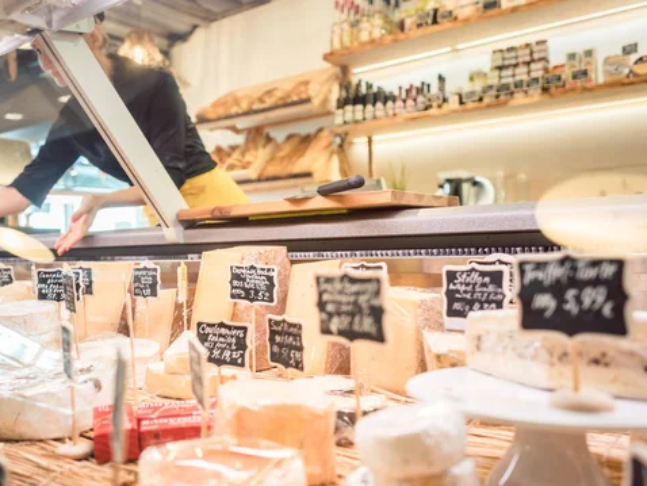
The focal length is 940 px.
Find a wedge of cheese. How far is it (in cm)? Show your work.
Pixel: (221, 291)
Edges: (237, 247), (256, 368)
Apparent size = √((256 - 237)² + (368 - 247)²) = 122 px
True size ≈ 19.2 cm
Distance = focal length × true size / apparent size = 940 × 19.2 / 122 = 147.9 cm
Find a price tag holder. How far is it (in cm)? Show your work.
Pixel: (573, 294)
Edges: (517, 286), (628, 301)
Apparent size = √((628 - 517)² + (301 - 286)²) = 112 px
True size ≈ 9.2 cm
Distance = focal length × true size / apparent size = 940 × 9.2 / 112 = 77.2 cm
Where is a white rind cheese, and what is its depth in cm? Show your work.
Pixel: (412, 440)
Edges: (356, 447), (466, 433)
Apparent size = √((466 - 356)² + (447 - 433)²) = 111 px
True size ≈ 9.2 cm
Distance = focal length × true size / apparent size = 940 × 9.2 / 111 = 77.9 cm
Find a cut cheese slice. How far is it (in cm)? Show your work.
Pixel: (282, 420)
Edges: (219, 389), (333, 447)
Apparent size = √((333 - 219)² + (447 - 389)²) = 128 px
True size ≈ 13.1 cm
Distance = focal length × true size / apparent size = 940 × 13.1 / 128 = 96.2 cm
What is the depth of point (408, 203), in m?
1.304
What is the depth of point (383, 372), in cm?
125.4
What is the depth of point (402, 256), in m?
1.332
